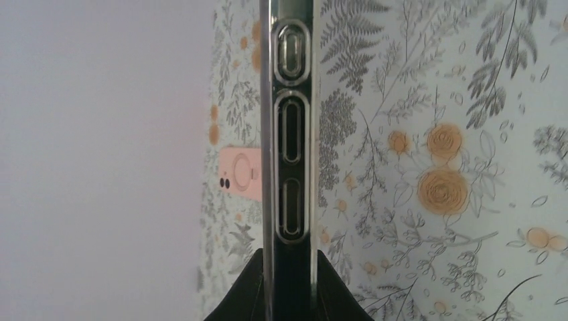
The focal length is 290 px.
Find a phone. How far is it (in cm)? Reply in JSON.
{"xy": [239, 170], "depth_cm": 45.0}
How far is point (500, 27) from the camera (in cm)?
20.2
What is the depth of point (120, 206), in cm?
48.9
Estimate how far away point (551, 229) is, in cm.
18.4
